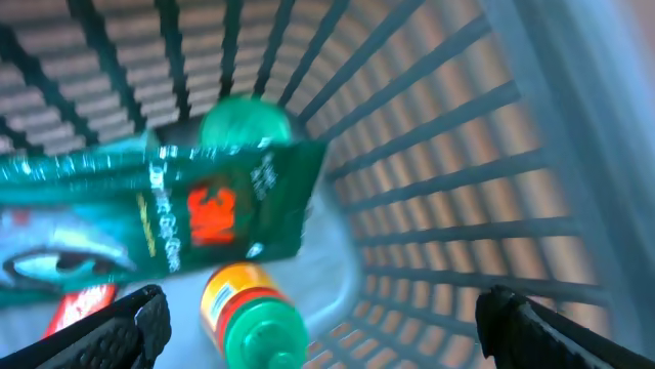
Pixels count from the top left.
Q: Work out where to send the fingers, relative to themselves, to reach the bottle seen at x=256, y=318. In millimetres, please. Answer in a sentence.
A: For the tool tip to get to the bottle seen at x=256, y=318, move it 34 mm to the left, 54 mm down and 43 mm forward.
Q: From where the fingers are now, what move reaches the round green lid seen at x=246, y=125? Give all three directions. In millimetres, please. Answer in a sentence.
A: The three-part move needed to put the fingertips on the round green lid seen at x=246, y=125 is 59 mm to the left, 5 mm up and 165 mm forward.
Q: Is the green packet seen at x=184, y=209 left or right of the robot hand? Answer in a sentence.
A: Measured against the claw, the green packet seen at x=184, y=209 lies left.
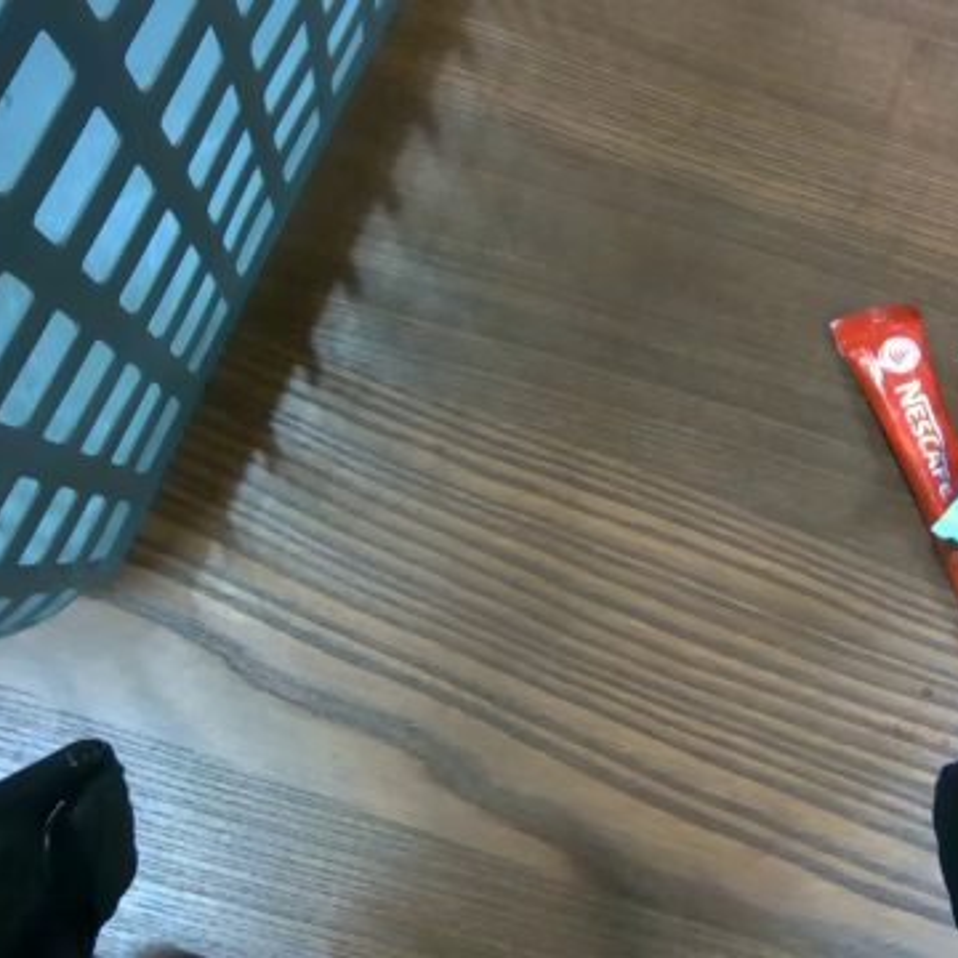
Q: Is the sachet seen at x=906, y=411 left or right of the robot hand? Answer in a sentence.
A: Measured against the claw, the sachet seen at x=906, y=411 lies right.
